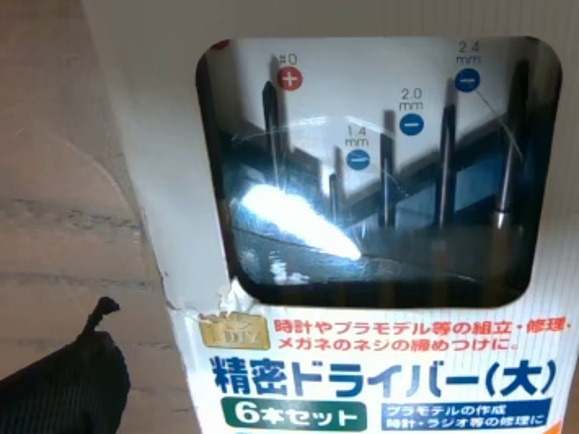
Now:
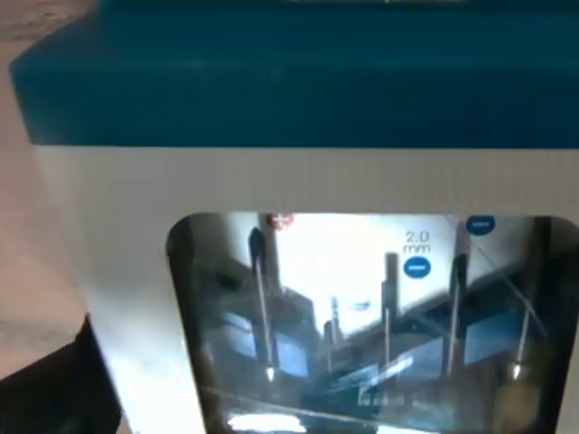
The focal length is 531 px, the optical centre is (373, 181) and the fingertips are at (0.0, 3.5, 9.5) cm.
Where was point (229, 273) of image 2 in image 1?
[245, 136]
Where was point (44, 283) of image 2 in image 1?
[69, 160]
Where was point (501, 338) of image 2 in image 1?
[486, 184]
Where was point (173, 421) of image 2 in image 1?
[199, 259]
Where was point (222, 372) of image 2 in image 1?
[242, 216]
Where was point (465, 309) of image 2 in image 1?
[454, 159]
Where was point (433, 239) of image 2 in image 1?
[425, 95]
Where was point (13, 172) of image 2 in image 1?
[38, 47]
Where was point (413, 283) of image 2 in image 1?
[408, 139]
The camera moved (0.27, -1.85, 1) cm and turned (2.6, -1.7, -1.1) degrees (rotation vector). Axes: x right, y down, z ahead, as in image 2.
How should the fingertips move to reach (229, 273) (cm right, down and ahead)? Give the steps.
Match in image 1: (245, 136)
Lens distortion: small
Without the rotation = (245, 136) rotated by (-2.6, 1.7, 1.1) degrees = (263, 158)
Parallax in y = 158 - 273 = -115 px
Pixels from centre = 158 - 181 = -23 px
Depth = (focal length * move down - pixels from centre * move ahead) / parallax = (531 * (-1.85) - (-23) * 1) / (-115) = (-982.35 - (-23)) / (-115) = -959.35 / (-115) = 8.3 cm
Right of the camera = (x - centre x) * depth / focal length = (229 - 373) * 8.3 / 531 = -2.3 cm
Down from the camera = (y - centre y) * depth / focal length = (273 - 181) * 8.3 / 531 = 1.4 cm
Offset = (right, down, depth) - fingertips = (-2.3, 1.4, 8.3) - (0.0, 3.5, 9.5) = (-2.3, -2.1, -1.2) cm
Between the fingers? no
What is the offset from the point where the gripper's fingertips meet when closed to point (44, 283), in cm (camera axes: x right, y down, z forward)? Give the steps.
Match in image 1: (69, 160)
Lens distortion: small
Without the rotation = (69, 160) rotated by (-2.6, 1.7, 1.1) degrees = (90, 179)
Parallax in y = 179 - 283 = -104 px
Pixels from centre = 179 - 181 = -2 px
Depth = (focal length * move down - pixels from centre * move ahead) / parallax = (531 * (-1.85) - (-2) * 1) / (-104) = (-982.35 - (-2)) / (-104) = -980.35 / (-104) = 9.4 cm
Right of the camera = (x - centre x) * depth / focal length = (44 - 373) * 9.4 / 531 = -5.8 cm
Down from the camera = (y - centre y) * depth / focal length = (283 - 181) * 9.4 / 531 = 1.8 cm
Offset = (right, down, depth) - fingertips = (-5.8, 1.8, 9.4) - (0.0, 3.5, 9.5) = (-5.8, -1.7, -0.1) cm
Between the fingers? no
